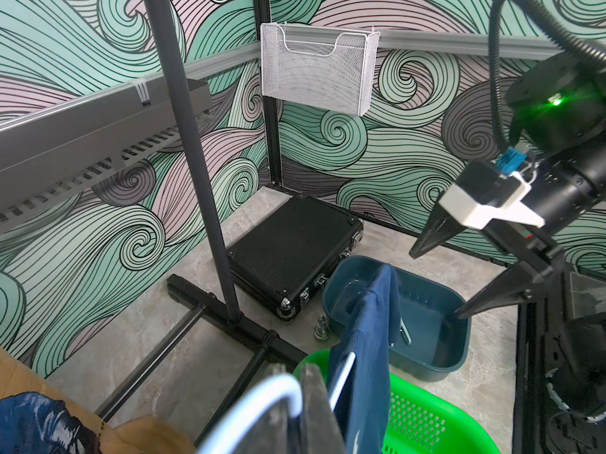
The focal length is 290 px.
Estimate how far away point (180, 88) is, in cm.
30.9
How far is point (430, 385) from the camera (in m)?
0.48
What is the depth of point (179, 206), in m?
0.72
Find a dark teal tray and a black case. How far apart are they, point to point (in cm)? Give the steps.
Dark teal tray: pixel (428, 304), depth ≈ 57.8 cm
Black case: pixel (286, 257), depth ≈ 63.0 cm
Difference across the image ≈ 29.2 cm
Depth difference = 63.0 - 57.8 = 5.2 cm
Total distance = √(difference across the image² + depth difference²) = √(29.2² + 5.2²) = 29.7 cm
